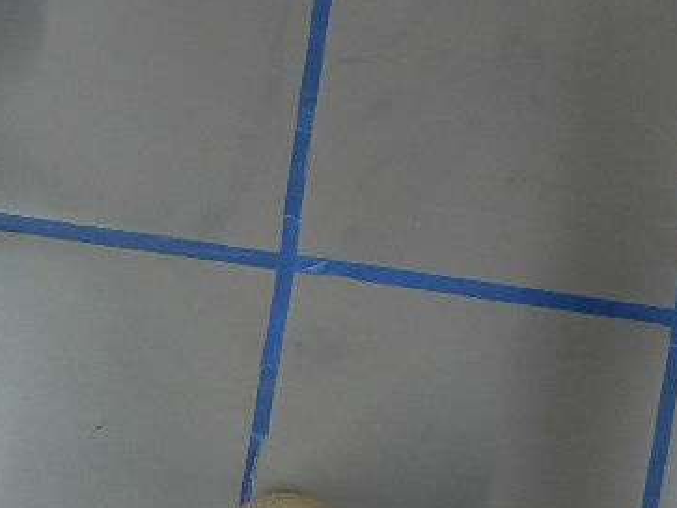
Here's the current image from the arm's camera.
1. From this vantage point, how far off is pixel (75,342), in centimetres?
48.5 cm
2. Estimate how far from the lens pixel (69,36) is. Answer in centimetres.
47.8 cm
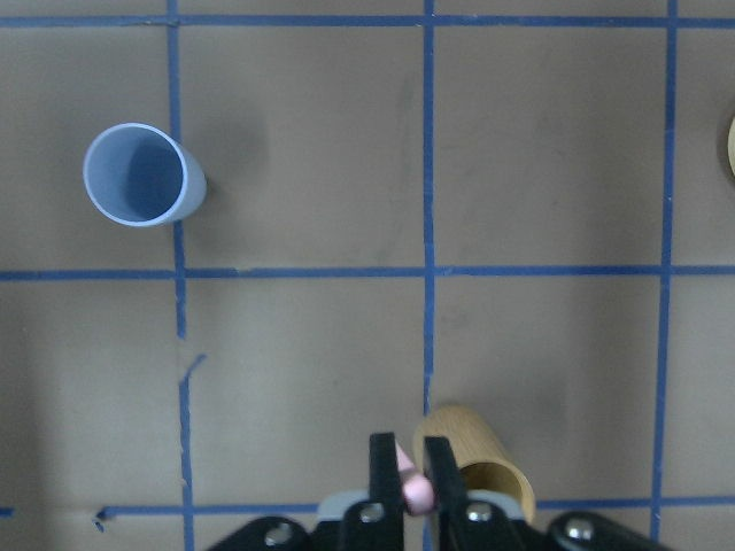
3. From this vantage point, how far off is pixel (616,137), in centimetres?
51.7 cm
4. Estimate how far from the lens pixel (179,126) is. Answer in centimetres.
50.9 cm
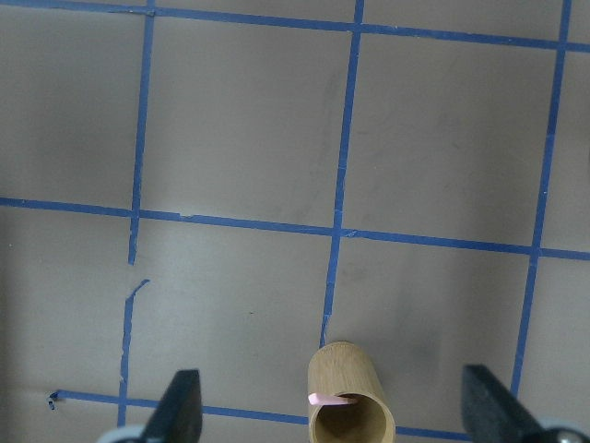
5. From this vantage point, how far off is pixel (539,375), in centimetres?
51.7 cm
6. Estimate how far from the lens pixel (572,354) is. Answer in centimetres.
51.4 cm
